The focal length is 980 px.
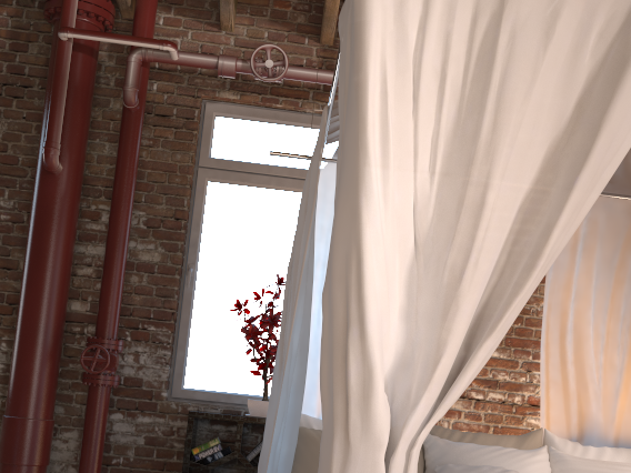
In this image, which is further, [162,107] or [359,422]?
[162,107]

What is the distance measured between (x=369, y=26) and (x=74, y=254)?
3809mm

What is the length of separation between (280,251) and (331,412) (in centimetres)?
364

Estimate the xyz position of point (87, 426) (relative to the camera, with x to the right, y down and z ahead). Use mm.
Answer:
(-1252, 1048, 5379)

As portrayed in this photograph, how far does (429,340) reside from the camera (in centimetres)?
227

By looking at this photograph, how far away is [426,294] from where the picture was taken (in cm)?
233

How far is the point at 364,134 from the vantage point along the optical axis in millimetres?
2271

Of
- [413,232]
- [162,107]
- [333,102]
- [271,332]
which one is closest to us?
[413,232]

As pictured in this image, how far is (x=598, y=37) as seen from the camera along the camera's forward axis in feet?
7.91

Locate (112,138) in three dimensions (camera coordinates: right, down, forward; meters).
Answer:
(-1.18, -0.56, 5.88)

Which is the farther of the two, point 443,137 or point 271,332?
point 271,332

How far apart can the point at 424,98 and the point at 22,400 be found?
12.1 feet

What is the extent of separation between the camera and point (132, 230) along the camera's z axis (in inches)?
228

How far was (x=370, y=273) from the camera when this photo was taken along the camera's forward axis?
7.30 feet

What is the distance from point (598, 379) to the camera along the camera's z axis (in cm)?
447

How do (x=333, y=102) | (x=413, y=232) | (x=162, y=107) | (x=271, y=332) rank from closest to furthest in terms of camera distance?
(x=413, y=232), (x=333, y=102), (x=271, y=332), (x=162, y=107)

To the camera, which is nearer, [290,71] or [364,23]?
[364,23]

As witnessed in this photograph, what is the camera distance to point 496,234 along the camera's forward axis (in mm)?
2293

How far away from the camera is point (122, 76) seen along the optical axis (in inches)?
234

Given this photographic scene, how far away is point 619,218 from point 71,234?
2.94 m

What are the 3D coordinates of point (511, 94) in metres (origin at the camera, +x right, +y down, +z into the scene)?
(0.46, -0.33, 2.33)

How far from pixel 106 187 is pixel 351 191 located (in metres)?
3.77

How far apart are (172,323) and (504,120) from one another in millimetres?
3724
